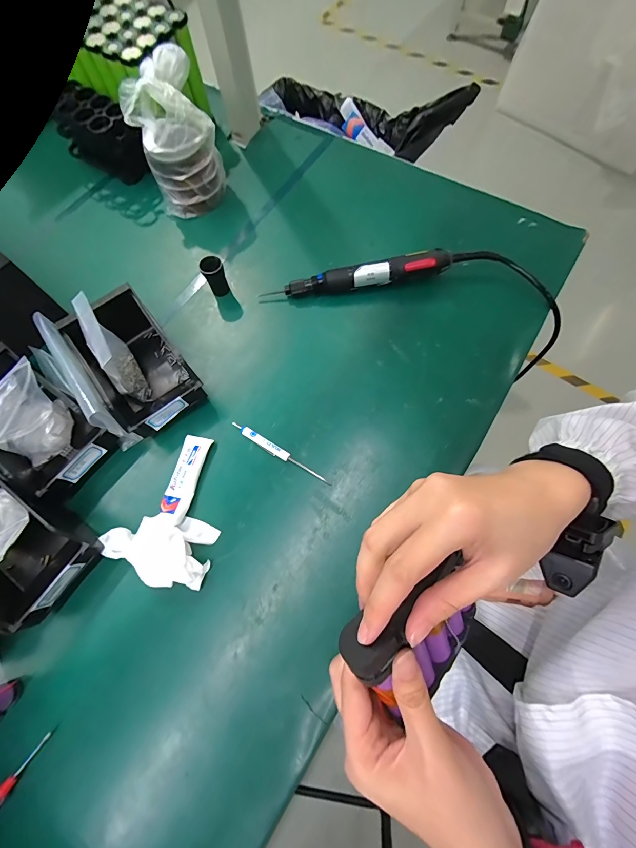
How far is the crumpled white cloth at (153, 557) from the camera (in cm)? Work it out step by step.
Opposite edges: (99, 540), (209, 561)
Physical size ≈ 12.7 cm
Size in pixels = √((209 − 99)² + (561 − 540)²) = 112 px
Focal length ≈ 340 px
Distance from the camera = focal length × physical size ÷ size in pixels = 340 × 12.7 ÷ 112 = 38.6 cm
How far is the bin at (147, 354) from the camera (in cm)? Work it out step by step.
Opposite edges: (117, 288), (193, 408)
Physical size ≈ 18.6 cm
Size in pixels = √((193 − 117)² + (408 − 288)²) = 142 px
Distance from the camera = focal length × physical size ÷ size in pixels = 340 × 18.6 ÷ 142 = 44.5 cm
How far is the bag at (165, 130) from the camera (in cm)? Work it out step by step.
Opposite edges: (144, 59), (205, 213)
Physical size ≈ 25.6 cm
Size in pixels = √((205 − 144)² + (213 − 59)²) = 166 px
Distance from the camera = focal length × physical size ÷ size in pixels = 340 × 25.6 ÷ 166 = 52.4 cm
